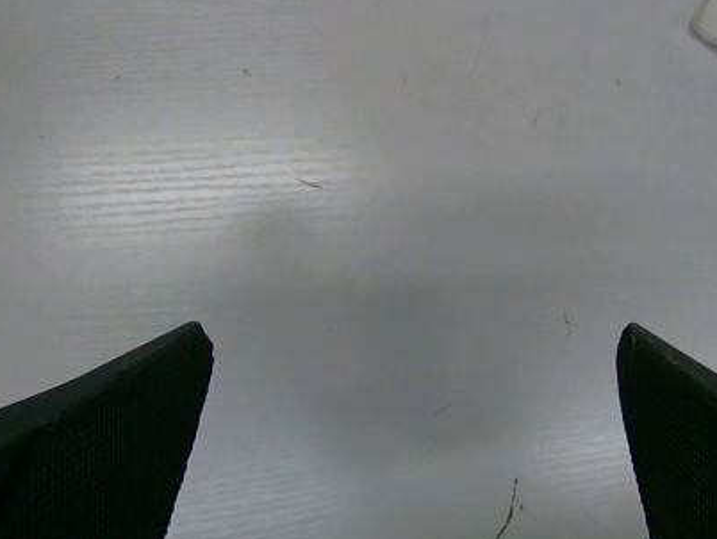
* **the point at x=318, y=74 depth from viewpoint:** 0.331m.
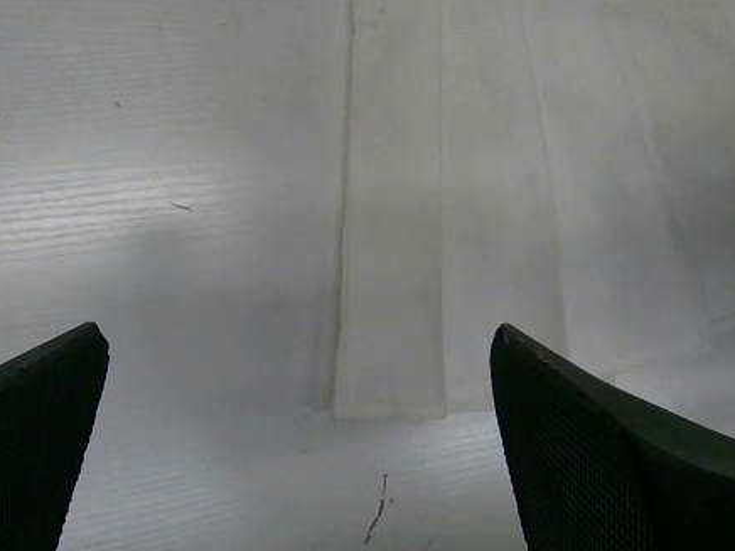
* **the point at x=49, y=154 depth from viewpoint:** 0.307m.
